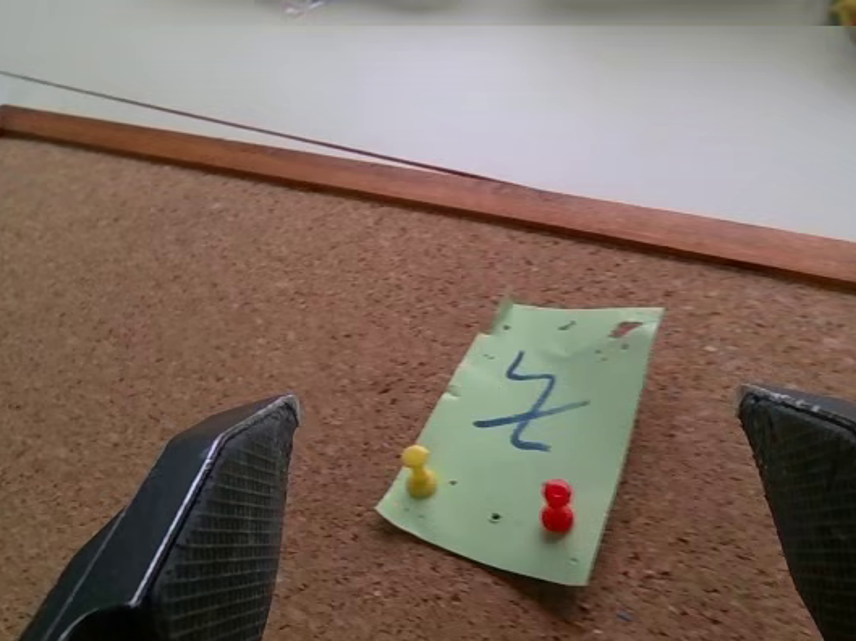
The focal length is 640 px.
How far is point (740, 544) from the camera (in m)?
0.134
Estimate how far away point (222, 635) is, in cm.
6.8
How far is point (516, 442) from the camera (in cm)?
15.5
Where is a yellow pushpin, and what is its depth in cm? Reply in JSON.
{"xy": [423, 478], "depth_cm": 14.9}
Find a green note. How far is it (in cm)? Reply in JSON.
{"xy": [502, 436], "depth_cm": 15.7}
